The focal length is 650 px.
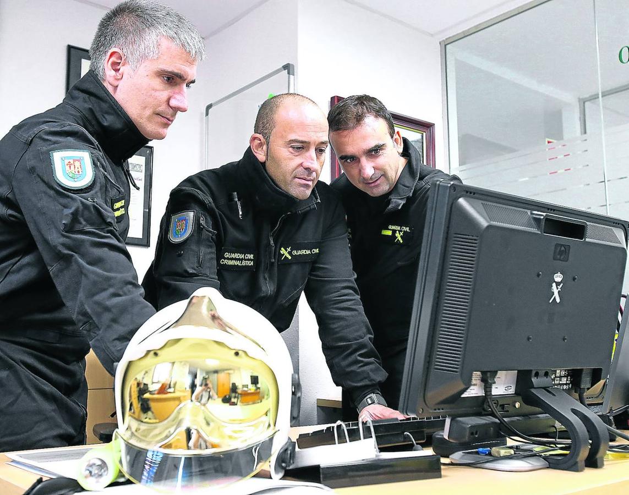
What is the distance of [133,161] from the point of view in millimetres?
2900

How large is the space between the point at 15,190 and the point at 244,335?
646 millimetres

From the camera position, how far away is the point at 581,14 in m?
2.84

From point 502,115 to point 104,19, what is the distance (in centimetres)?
215

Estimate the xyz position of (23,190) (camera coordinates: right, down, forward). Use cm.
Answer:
(-52, -10, 116)

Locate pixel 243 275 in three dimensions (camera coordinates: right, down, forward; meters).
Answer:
(-0.20, 0.08, 1.80)

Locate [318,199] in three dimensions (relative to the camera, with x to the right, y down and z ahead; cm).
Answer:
(1, -14, 190)

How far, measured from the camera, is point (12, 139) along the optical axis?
3.99 ft

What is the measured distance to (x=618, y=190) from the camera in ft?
8.61

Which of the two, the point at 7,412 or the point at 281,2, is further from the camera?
the point at 281,2

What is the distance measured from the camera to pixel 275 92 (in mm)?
2734

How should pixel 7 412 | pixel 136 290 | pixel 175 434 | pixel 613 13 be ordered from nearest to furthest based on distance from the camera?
pixel 175 434
pixel 136 290
pixel 7 412
pixel 613 13

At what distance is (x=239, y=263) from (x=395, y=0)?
1.73 meters

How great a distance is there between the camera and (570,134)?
2.84 m

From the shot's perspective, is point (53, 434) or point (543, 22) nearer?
point (53, 434)

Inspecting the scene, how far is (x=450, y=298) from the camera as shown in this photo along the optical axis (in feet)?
2.99

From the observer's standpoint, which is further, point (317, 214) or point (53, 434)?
point (317, 214)

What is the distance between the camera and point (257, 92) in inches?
112

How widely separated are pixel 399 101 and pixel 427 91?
0.24 meters

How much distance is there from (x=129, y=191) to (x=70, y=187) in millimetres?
419

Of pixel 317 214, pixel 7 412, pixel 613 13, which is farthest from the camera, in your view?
pixel 613 13

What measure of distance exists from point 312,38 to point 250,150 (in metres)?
1.07

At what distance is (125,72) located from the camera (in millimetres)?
1407
